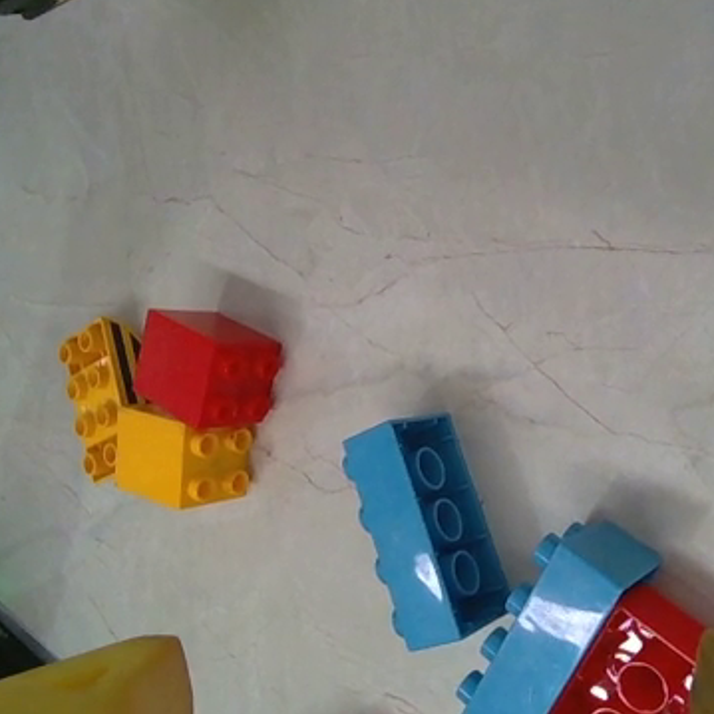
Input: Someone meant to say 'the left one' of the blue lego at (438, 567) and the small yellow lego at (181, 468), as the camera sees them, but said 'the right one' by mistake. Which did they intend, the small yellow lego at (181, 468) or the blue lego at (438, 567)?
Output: the small yellow lego
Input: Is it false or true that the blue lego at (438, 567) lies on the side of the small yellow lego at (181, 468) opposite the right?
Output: false
